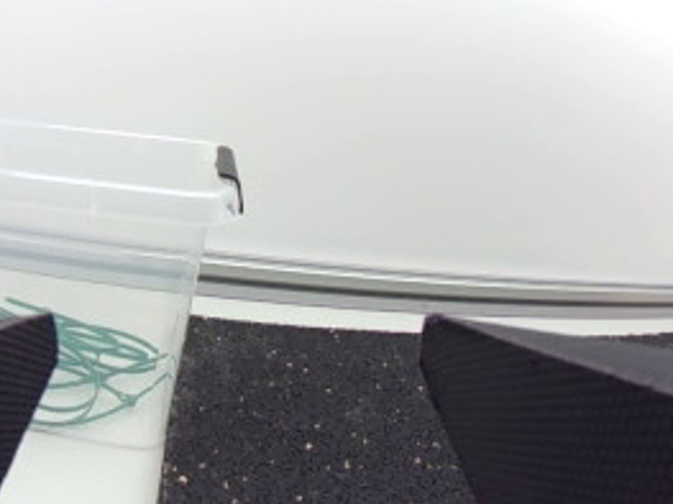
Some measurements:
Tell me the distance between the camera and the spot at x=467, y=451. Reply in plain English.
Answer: 91 millimetres.
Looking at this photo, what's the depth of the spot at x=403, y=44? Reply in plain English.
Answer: Around 599 millimetres.
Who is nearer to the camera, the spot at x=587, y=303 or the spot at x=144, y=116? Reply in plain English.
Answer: the spot at x=144, y=116
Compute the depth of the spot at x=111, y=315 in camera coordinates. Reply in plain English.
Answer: I'd estimate 309 millimetres.
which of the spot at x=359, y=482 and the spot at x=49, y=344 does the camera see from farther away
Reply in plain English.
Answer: My answer is the spot at x=359, y=482.
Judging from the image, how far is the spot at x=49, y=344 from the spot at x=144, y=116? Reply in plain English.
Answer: 521 millimetres
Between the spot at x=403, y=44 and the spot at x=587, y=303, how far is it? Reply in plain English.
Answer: Straight line: 407 millimetres.
